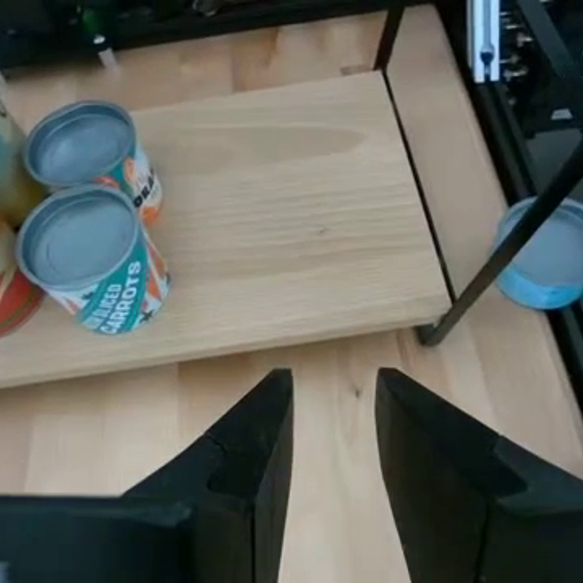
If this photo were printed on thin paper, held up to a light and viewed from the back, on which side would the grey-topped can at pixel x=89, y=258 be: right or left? Right.
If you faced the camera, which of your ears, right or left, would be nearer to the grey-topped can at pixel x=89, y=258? Right.
